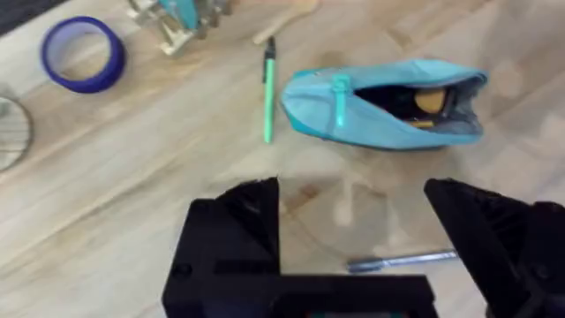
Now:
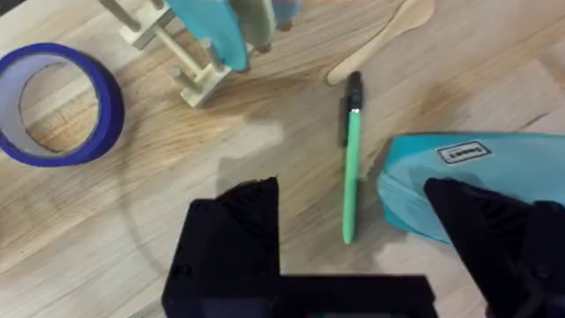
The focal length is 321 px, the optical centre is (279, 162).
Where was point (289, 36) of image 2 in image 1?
[230, 18]
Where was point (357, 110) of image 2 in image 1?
[271, 59]
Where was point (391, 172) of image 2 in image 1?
[288, 89]
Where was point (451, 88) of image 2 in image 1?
[332, 48]
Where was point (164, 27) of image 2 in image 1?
[155, 12]
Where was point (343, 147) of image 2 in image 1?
[263, 83]
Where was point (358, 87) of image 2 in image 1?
[273, 45]
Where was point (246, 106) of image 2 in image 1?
[202, 58]
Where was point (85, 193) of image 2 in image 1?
[96, 111]
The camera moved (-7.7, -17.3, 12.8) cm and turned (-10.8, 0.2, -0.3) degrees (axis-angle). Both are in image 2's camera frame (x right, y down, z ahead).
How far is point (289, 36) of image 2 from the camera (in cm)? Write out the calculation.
Match in image 1: (230, 18)
Lens distortion: small
With the camera's turn undone = (230, 18) rotated by (10.8, -0.2, 0.3) degrees = (224, -63)
Shift in y = -63 - 36 = -99 px
Pixels from centre = -63 - 162 = -225 px
Depth = (focal length × move down - pixels from centre × move ahead) / shift = (321 × (-17.3) - (-225) × 12.8) / (-99) = (-5553.3 - (-2880)) / (-99) = -2673.3 / (-99) = 27.0 cm
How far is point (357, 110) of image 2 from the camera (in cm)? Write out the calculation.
Match in image 1: (271, 59)
Lens distortion: small
With the camera's turn undone = (271, 59) rotated by (10.8, -0.2, 0.3) degrees = (270, -13)
Shift in y = -13 - 110 = -123 px
Pixels from centre = -13 - 162 = -175 px
Depth = (focal length × move down - pixels from centre × move ahead) / shift = (321 × (-17.3) - (-175) × 12.8) / (-123) = (-5553.3 - (-2240)) / (-123) = -3313.3 / (-123) = 26.9 cm
